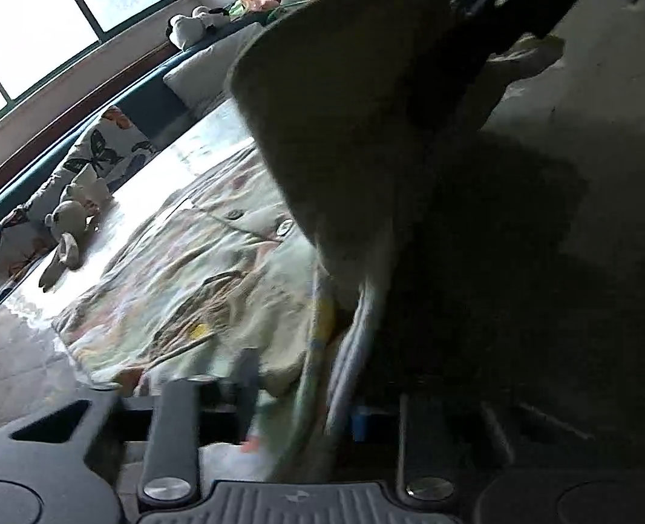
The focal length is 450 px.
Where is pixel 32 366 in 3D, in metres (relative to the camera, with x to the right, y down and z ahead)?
(-0.241, 0.090, 0.313)

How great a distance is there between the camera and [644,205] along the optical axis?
0.164 metres

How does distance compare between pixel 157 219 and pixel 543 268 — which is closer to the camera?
pixel 543 268

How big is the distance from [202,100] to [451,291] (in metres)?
1.924

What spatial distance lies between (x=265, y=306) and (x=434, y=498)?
0.583ft

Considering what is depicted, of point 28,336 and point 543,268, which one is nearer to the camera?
point 543,268

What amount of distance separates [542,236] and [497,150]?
0.084 meters

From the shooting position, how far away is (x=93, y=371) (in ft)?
0.818

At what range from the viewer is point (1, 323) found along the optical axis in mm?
433

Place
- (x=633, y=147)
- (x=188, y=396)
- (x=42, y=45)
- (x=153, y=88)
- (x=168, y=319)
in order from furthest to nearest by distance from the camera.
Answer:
(x=42, y=45)
(x=153, y=88)
(x=168, y=319)
(x=633, y=147)
(x=188, y=396)

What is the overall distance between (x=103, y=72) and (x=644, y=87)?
2.697 metres

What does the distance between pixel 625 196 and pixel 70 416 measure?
0.740 ft

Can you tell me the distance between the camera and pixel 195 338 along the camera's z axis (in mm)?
238

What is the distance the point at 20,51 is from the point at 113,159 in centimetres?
129.5

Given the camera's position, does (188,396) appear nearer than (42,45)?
Yes

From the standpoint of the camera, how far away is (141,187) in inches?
21.26

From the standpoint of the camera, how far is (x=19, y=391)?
0.963 ft

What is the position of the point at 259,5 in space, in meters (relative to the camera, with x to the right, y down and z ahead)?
(-0.329, -1.389, 2.131)

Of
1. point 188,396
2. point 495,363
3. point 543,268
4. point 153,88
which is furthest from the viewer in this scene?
point 153,88

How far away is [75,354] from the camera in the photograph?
278mm

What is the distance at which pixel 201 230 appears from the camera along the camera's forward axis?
0.353 meters

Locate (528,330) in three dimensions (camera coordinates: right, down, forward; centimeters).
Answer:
(7.6, 2.6, 15.3)

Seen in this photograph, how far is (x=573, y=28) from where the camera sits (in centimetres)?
33.5
